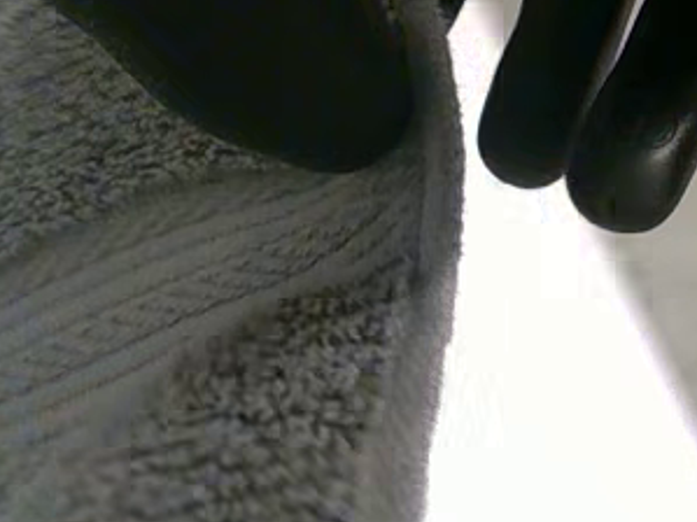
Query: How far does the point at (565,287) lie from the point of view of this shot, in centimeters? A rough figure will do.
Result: 66
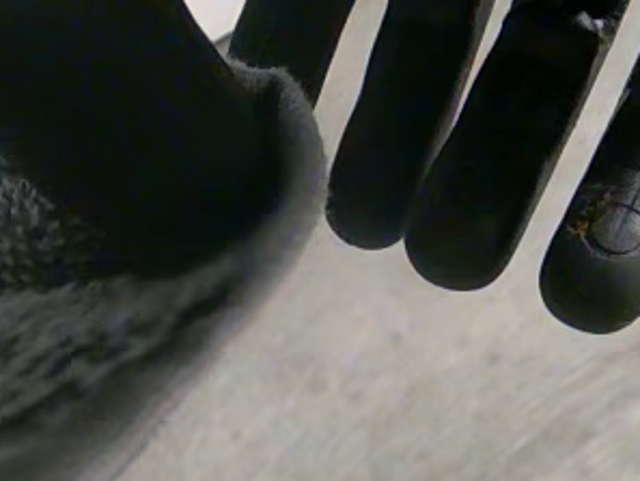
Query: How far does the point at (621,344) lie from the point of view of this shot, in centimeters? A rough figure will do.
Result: 73
